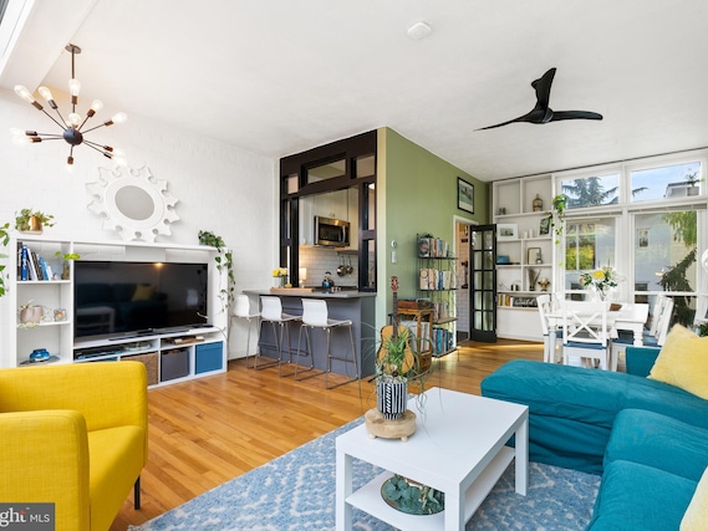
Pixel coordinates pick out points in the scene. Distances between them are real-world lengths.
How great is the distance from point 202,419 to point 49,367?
152 centimetres

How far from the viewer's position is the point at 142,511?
6.24ft

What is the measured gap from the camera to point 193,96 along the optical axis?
3676 mm

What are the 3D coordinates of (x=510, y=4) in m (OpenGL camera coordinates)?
(1.00, 1.66, -2.36)

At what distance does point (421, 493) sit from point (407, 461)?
11.1 inches

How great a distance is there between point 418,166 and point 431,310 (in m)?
1.95

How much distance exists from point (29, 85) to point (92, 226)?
1290mm

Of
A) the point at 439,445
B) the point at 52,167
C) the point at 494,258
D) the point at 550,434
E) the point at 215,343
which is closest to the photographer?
the point at 439,445

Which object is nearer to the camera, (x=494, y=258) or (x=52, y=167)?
(x=52, y=167)

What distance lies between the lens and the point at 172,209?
4409 millimetres

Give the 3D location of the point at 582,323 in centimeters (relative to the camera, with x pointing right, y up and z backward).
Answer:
(225, -57, -362)

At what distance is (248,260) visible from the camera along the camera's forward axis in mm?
5235

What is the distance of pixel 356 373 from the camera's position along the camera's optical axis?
424cm

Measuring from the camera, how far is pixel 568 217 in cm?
615

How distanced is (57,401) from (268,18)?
2533 millimetres

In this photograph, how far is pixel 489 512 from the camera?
5.93 feet

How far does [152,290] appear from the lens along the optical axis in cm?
413

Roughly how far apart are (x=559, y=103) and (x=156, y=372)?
16.2 ft

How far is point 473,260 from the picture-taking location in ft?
21.6

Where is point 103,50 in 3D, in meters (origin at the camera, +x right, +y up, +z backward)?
(-1.92, 1.65, -2.96)

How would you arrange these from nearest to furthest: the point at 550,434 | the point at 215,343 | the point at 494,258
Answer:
1. the point at 550,434
2. the point at 215,343
3. the point at 494,258

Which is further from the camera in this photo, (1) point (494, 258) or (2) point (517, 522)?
(1) point (494, 258)

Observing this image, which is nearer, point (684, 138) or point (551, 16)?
point (551, 16)
